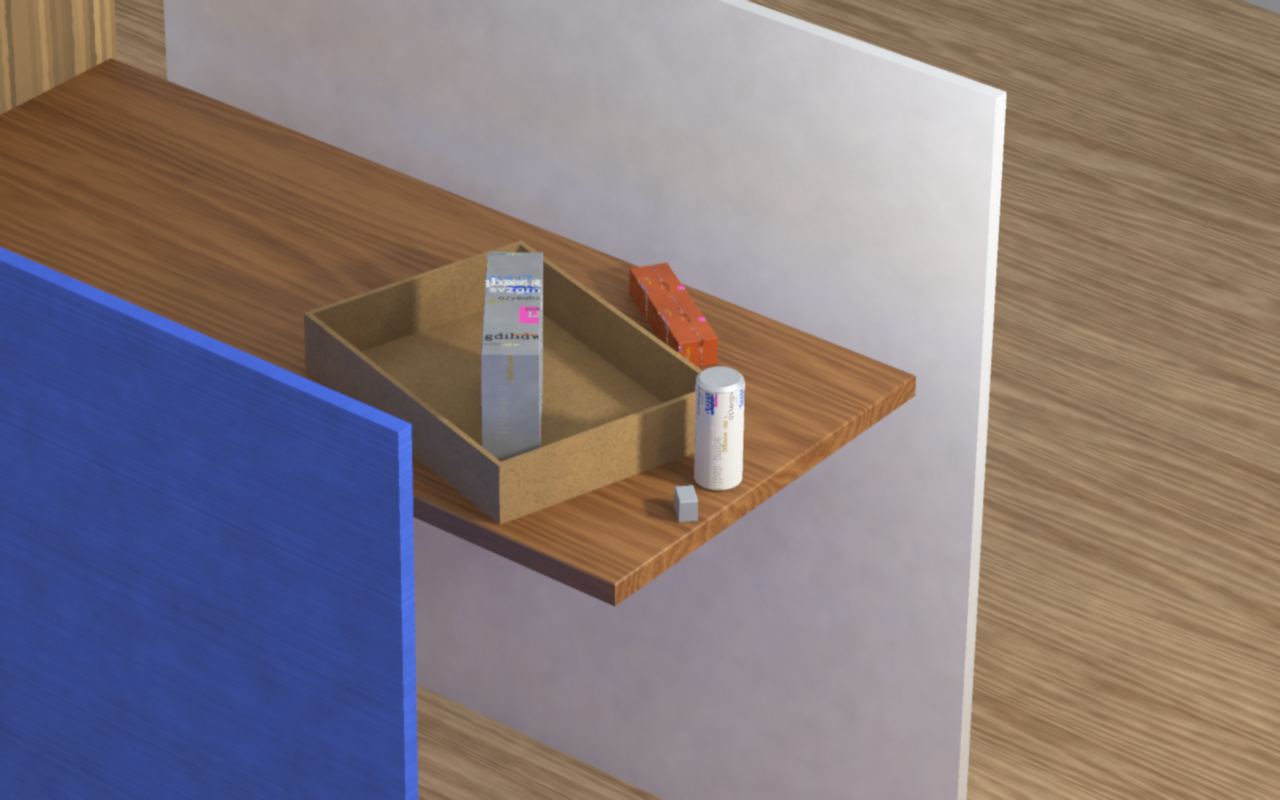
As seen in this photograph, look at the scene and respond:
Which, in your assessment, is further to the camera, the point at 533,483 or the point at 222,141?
the point at 222,141

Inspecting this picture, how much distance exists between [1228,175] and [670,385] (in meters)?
2.54

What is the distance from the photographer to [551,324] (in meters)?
5.49

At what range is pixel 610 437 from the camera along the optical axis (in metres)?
5.17

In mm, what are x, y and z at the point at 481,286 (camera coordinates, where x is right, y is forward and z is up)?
(-185, 5501, 133)

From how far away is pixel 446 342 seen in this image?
5454 mm

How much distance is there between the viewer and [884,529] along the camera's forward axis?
225.07 inches

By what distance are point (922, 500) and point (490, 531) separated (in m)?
0.73

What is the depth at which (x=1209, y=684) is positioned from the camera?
641.6cm

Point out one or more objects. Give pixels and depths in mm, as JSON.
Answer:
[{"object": "can", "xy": [719, 428], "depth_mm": 5142}, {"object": "box", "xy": [673, 313], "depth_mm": 5451}]

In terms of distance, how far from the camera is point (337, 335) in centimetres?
532.4

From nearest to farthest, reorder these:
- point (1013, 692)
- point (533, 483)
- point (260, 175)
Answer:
1. point (533, 483)
2. point (260, 175)
3. point (1013, 692)

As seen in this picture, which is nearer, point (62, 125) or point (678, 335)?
point (678, 335)

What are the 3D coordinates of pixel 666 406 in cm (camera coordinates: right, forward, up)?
(2.9, 520.0, -0.7)

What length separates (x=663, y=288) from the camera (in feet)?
18.05

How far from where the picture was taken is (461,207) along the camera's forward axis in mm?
5737

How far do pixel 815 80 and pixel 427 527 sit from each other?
1.06 m

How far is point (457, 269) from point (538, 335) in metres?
0.35
